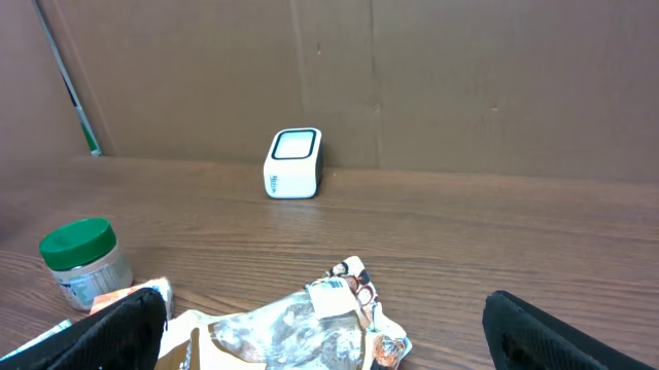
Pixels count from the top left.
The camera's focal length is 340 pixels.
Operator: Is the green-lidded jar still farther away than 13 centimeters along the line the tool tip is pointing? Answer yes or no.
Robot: Yes.
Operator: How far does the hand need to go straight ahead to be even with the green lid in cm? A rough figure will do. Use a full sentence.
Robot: Along where the gripper points, the separation between its tips and the green lid is 21 centimeters.
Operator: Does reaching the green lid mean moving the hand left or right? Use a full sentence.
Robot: Relative to my fingers, the green lid is on my left.
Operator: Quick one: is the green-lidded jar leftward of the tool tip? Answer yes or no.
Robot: Yes.
